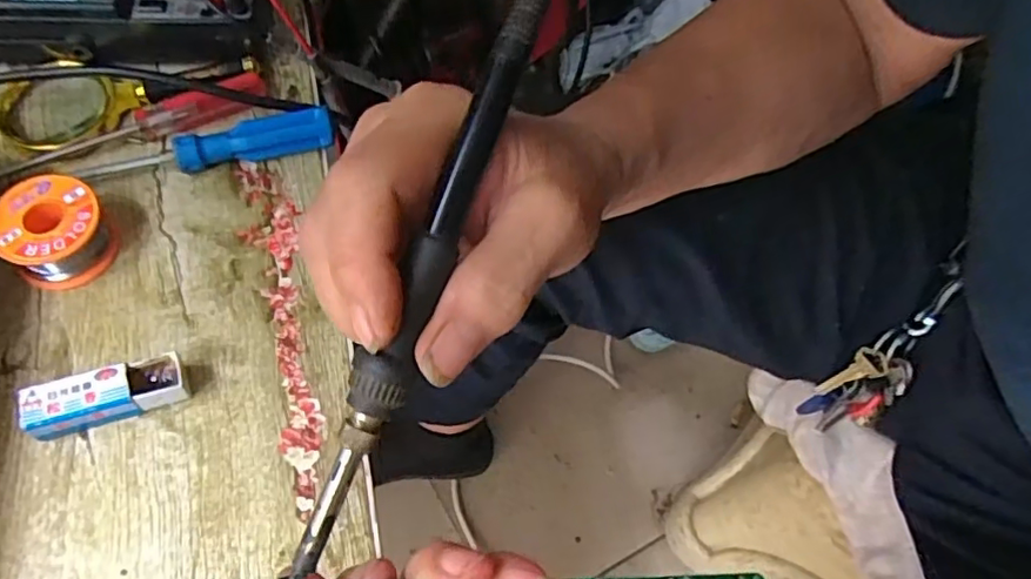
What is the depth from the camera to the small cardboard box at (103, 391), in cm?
32.3
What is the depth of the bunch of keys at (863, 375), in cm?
46.6
